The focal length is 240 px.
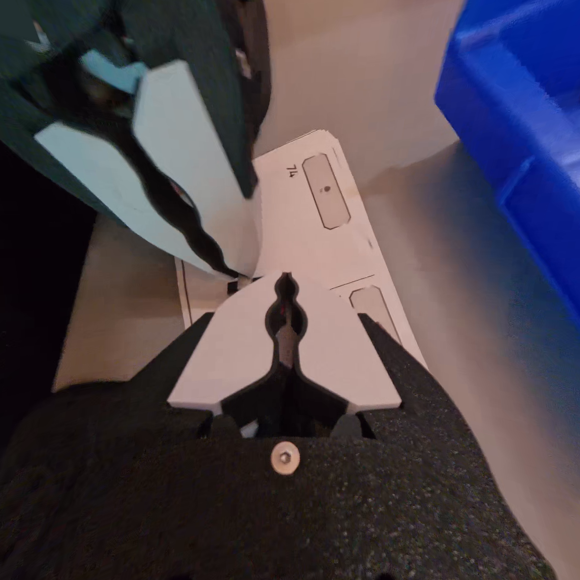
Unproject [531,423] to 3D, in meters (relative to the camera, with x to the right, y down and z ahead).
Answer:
(0.103, 0.057, 0.104)

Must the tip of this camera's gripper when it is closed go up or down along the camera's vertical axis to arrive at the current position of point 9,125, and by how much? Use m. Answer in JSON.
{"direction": "up", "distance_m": 0.044}

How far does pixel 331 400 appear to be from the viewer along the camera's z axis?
0.066 m

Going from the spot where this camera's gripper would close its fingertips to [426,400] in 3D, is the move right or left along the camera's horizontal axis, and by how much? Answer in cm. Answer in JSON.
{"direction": "right", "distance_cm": 3.8}

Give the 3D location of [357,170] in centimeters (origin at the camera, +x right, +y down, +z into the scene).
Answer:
(4.3, -7.6, 15.5)

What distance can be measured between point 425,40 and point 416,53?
1.1 cm

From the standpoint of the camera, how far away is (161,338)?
0.162 m

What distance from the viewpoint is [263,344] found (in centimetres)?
8.1

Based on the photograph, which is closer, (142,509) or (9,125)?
(142,509)

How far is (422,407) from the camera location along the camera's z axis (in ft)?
0.205

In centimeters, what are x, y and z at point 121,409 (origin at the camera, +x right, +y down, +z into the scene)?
(-4.3, 3.1, 6.2)

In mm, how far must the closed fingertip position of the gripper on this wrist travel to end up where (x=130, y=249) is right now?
131

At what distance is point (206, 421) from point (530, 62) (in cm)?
19.5

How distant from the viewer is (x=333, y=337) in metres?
0.084

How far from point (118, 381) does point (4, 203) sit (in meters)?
0.142

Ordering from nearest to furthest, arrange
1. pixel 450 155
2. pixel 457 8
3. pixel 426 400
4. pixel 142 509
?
pixel 142 509 < pixel 426 400 < pixel 450 155 < pixel 457 8

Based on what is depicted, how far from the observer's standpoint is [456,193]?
13.6cm

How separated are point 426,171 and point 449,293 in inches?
2.91

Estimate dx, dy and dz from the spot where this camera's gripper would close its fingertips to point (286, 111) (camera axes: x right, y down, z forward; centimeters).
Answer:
(-0.1, -12.4, 3.8)

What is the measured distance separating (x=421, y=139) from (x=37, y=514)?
305mm

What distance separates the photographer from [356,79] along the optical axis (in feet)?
0.567

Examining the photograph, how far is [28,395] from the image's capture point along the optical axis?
168mm

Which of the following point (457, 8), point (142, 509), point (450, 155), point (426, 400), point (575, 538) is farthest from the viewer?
point (457, 8)

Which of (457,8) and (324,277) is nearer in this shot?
(324,277)

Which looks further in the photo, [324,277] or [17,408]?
[17,408]

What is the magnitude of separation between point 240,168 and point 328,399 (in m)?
0.078

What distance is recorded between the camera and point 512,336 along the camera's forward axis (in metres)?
0.113
